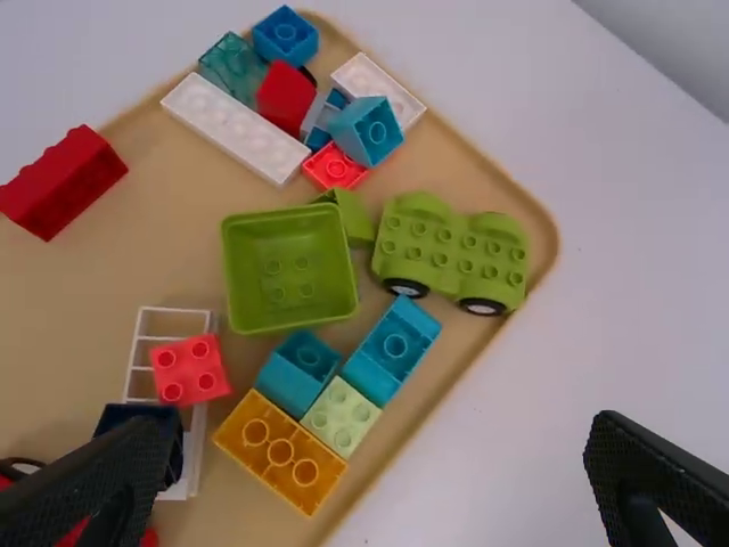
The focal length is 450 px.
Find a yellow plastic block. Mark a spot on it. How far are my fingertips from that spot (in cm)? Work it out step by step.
Where the fingertips would meet: at (376, 439), depth ≈ 9.5 cm
Yellow plastic block: at (256, 435), depth ≈ 22.7 cm
Ahead = object depth - fingertip depth = 22.7 - 9.5 = 13.2 cm
Right of the fingertips ≈ -6.1 cm
Down from the fingertips ≈ 4.7 cm
Distance = √(ahead² + right² + down²) = √(13.2² + (-6.1)² + 4.7²) = 15.3 cm
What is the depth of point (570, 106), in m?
0.350
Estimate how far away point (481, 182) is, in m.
0.312
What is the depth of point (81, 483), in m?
0.069
